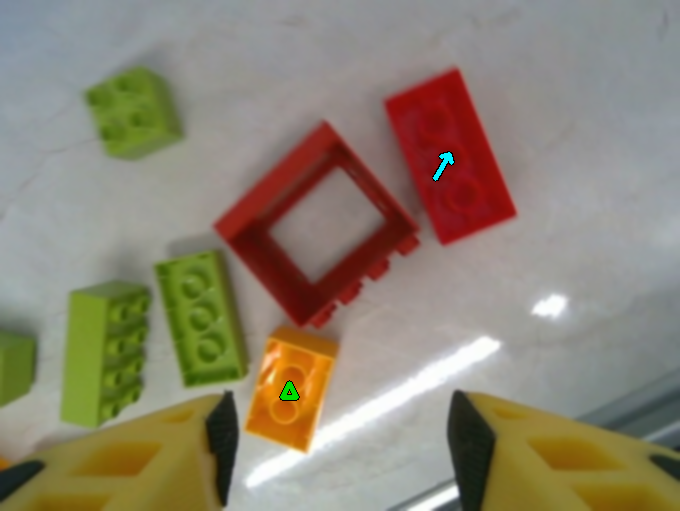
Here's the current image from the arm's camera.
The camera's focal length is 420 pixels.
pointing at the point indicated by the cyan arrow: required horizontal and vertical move Translate 0.044 meters right and 0.035 meters up.
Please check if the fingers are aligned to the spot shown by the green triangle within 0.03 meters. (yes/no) No.
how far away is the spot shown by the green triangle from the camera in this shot It's 0.186 meters away.
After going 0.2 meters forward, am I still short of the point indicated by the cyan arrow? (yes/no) No.
